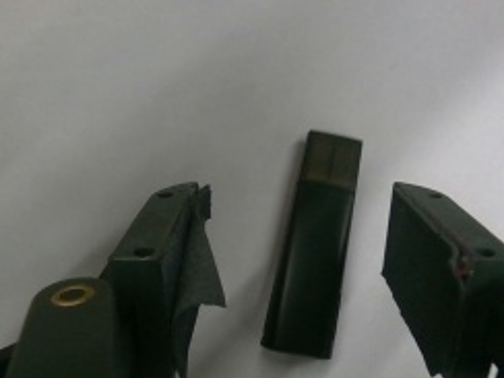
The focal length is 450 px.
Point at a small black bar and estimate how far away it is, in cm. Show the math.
Location: (315, 248)
Opposite edges: (295, 352), (338, 138)
Size in the image = √((338 - 295)² + (352 - 138)²) = 218 px
True size ≈ 5.8 cm
Depth = focal length · true size / size in the image = 450 · 5.8 / 218 = 12.0 cm
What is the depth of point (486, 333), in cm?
7.7
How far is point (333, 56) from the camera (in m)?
0.134
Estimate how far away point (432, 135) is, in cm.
13.2
